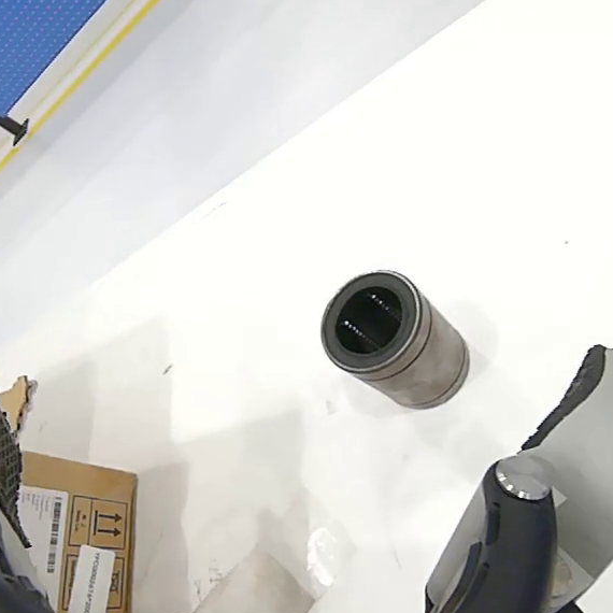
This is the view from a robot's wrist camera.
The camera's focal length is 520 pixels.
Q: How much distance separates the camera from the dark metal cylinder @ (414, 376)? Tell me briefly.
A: It's roughly 24.3 cm from the lens.
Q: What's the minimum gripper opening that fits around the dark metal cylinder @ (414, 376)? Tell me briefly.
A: Roughly 4.7 cm.
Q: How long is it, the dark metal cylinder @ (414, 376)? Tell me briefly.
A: Best guess, 8.1 cm.
